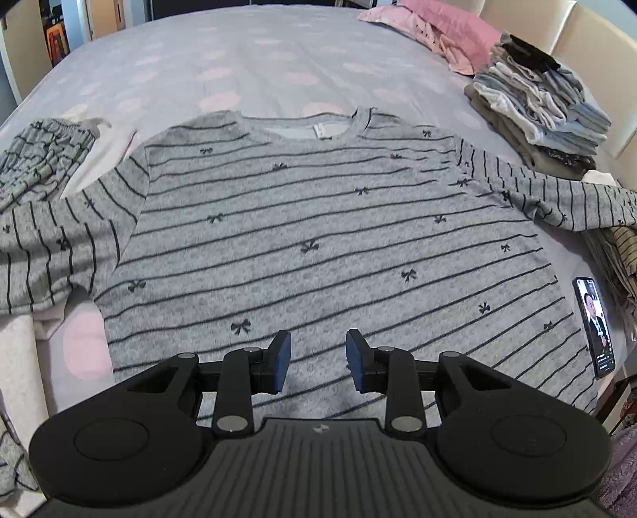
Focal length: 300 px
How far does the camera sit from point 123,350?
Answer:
203 mm
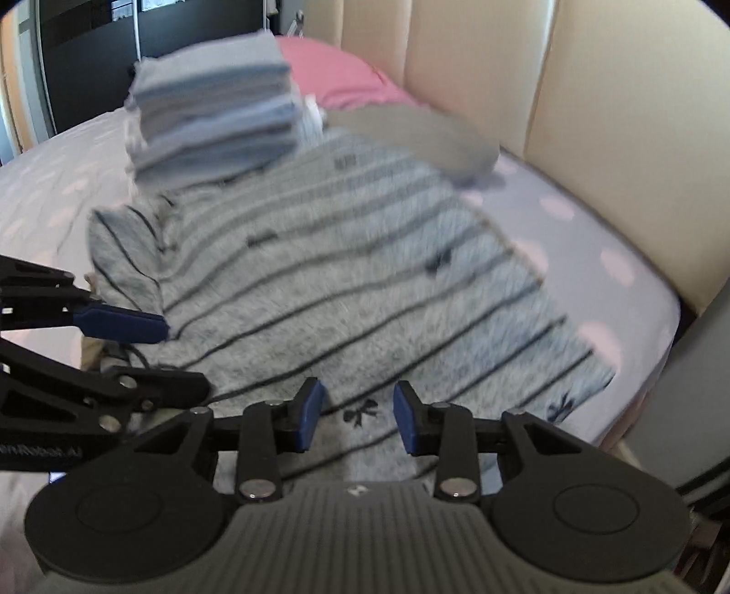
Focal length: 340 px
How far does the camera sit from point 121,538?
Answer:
36 mm
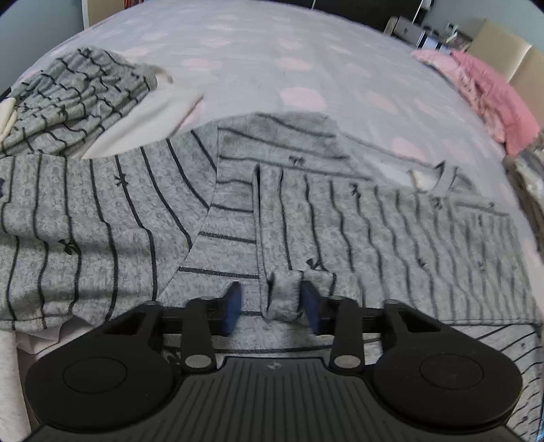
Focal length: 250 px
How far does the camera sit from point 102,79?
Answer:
217 mm
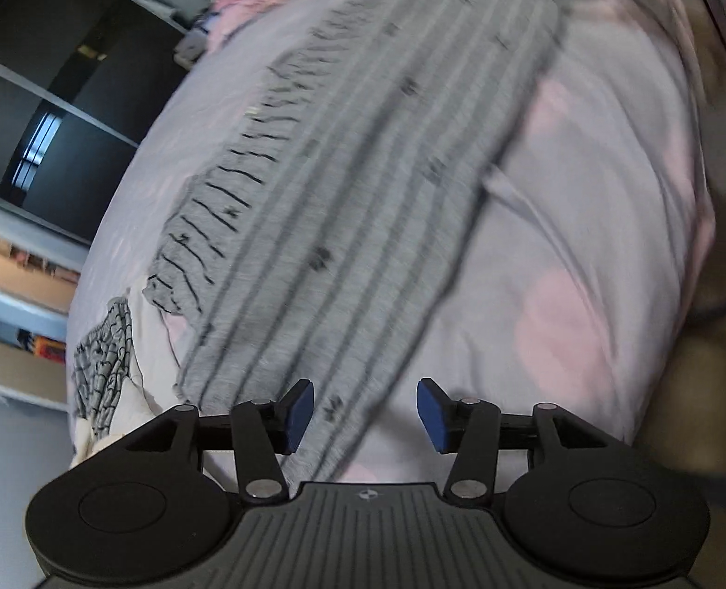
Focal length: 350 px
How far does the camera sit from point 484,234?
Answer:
207 mm
